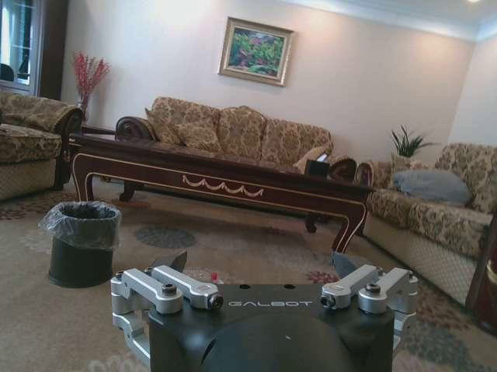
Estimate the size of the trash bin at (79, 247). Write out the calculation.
Physical size: about 33.3 cm
Edges: (79, 202), (79, 287)
Apparent size = 287 - 202 = 85 px
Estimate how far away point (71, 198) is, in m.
2.174
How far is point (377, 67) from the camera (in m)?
3.621
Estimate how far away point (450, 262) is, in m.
1.586
